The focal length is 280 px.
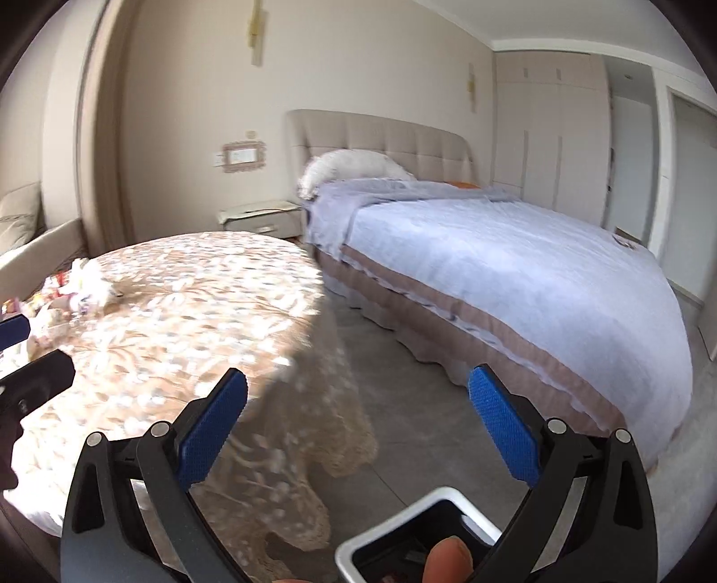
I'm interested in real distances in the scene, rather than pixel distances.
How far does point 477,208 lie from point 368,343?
0.896 metres

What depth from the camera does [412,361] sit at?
1029 mm

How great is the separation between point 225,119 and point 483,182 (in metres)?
2.821

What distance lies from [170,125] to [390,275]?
1.536 m

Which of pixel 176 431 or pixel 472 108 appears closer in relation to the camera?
pixel 176 431

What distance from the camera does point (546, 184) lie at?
7.886ft

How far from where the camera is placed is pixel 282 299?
1.088ft

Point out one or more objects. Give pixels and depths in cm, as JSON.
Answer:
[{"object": "nightstand", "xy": [260, 215], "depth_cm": 136.6}, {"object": "pale blue cover", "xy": [516, 269], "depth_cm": 63.2}]

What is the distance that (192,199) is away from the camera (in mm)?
1394

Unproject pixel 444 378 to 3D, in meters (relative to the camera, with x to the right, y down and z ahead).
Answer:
(0.312, 0.305, 0.938)

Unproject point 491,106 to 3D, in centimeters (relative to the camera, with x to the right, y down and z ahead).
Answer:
(162.9, -229.5, 249.6)

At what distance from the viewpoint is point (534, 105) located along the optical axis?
6.966ft

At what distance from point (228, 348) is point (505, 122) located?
369.2 centimetres

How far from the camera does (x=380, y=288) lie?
112.1cm

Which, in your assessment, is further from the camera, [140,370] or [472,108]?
[472,108]

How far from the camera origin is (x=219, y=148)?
53.63 inches

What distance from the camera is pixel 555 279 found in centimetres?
55.6
